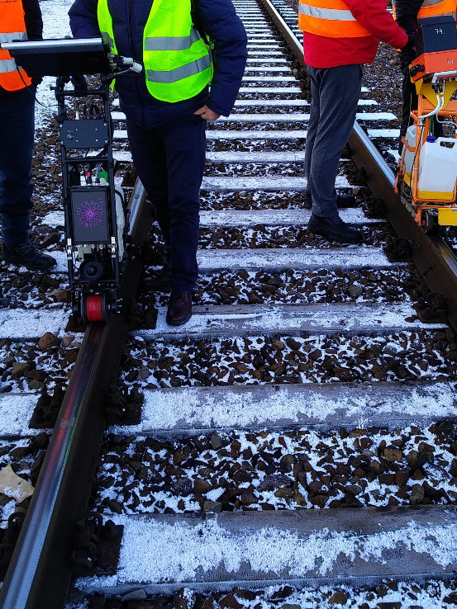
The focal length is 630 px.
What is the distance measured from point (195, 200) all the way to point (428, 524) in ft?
6.08

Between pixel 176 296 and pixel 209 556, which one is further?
pixel 176 296

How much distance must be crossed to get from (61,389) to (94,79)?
231 inches

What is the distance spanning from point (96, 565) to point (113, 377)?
0.89 m

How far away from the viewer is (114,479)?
239 centimetres

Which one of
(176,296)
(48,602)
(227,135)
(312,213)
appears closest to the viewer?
(48,602)

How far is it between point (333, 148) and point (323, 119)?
188mm

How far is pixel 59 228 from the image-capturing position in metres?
4.17

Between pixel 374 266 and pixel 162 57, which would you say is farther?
pixel 374 266

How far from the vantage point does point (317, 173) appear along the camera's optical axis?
3.88 metres

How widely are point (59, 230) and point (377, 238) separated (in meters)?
2.07

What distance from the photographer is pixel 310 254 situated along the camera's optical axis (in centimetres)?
382

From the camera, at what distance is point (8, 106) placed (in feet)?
11.2

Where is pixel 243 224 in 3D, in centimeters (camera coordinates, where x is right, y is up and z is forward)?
(10, 54, 418)

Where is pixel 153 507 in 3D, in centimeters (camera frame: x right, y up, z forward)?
(-26, -71, 229)

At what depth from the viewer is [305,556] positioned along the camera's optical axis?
208cm

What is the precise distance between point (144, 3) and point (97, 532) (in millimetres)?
2117

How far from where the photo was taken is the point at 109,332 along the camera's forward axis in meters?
2.88

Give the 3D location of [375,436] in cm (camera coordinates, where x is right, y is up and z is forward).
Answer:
(59, -53, 253)

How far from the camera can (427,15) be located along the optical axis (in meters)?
3.90

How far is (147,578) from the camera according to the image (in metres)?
2.03

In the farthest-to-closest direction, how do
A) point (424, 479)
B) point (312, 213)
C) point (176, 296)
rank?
point (312, 213) → point (176, 296) → point (424, 479)
